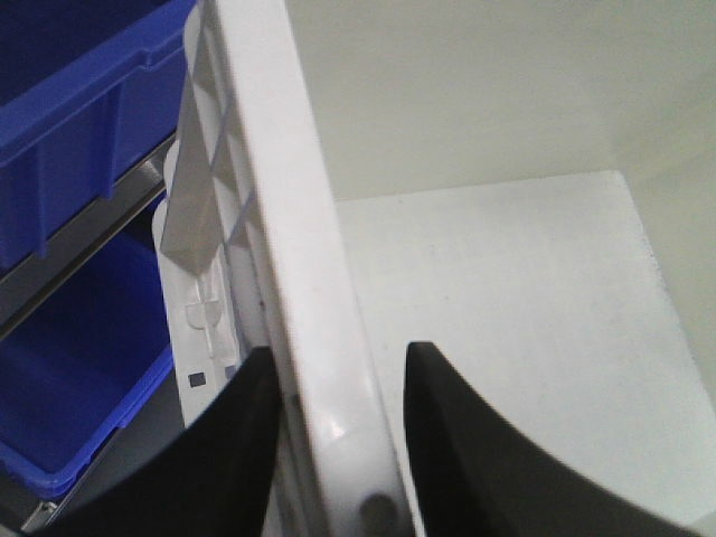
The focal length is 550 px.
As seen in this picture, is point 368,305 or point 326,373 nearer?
point 326,373

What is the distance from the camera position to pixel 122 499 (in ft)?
0.218

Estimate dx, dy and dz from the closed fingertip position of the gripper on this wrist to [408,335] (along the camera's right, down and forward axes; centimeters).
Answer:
(3.8, 2.6, 21.8)

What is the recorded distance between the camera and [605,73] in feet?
0.972

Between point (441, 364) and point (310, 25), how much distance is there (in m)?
0.145

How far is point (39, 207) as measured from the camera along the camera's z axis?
0.372 meters

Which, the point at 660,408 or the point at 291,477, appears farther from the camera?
the point at 660,408

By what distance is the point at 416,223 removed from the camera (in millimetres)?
370

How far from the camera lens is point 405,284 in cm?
35.0

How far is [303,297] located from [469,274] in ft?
0.940

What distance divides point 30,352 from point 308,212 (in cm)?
92.5

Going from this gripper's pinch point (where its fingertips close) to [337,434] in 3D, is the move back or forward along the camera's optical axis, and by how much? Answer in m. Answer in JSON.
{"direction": "back", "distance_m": 0.030}

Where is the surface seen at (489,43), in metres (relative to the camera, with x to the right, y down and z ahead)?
(0.062, -0.087, 0.240)

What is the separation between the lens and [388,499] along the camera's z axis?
8.9cm

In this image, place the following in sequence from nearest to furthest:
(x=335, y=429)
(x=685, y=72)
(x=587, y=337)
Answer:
(x=335, y=429) → (x=685, y=72) → (x=587, y=337)

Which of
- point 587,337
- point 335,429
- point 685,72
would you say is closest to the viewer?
point 335,429

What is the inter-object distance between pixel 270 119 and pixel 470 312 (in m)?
0.272

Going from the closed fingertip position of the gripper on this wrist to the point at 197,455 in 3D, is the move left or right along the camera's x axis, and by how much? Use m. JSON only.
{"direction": "left", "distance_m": 0.021}

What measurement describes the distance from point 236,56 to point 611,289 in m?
0.374

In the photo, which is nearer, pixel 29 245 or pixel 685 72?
pixel 685 72

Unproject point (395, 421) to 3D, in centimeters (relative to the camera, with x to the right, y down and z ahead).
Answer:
(2.8, 10.2, 31.6)

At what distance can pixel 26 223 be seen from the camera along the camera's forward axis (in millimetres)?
391

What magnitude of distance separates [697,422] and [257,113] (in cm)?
41.8

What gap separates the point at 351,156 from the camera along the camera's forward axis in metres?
0.306

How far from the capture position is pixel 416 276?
13.99 inches

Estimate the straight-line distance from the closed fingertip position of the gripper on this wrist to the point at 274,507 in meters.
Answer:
0.033

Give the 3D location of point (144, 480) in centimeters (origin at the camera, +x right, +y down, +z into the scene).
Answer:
(-2.6, 3.1, 7.2)
